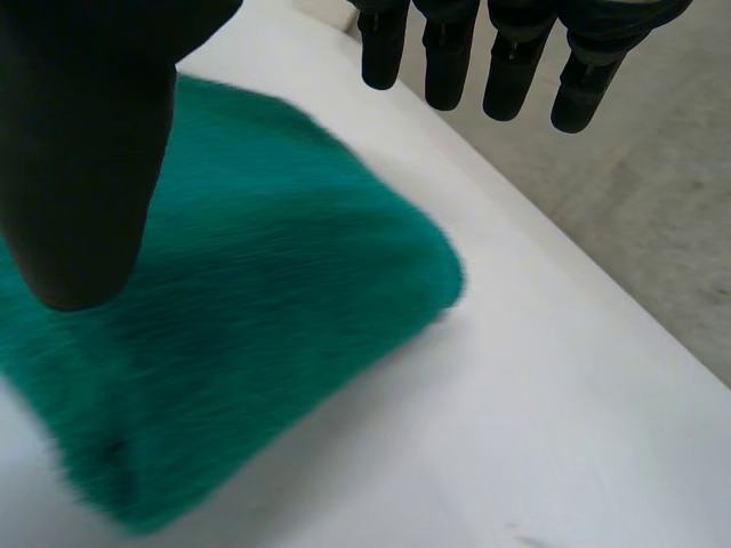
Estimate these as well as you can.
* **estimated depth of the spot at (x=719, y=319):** 553 millimeters.
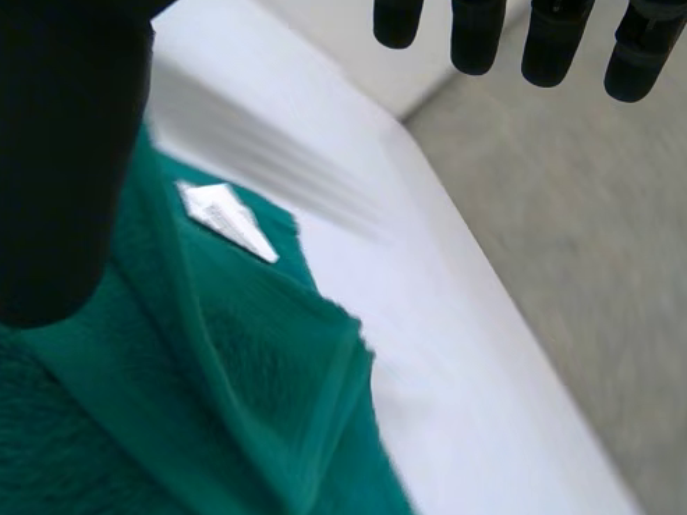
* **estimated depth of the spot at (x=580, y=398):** 605 millimeters.
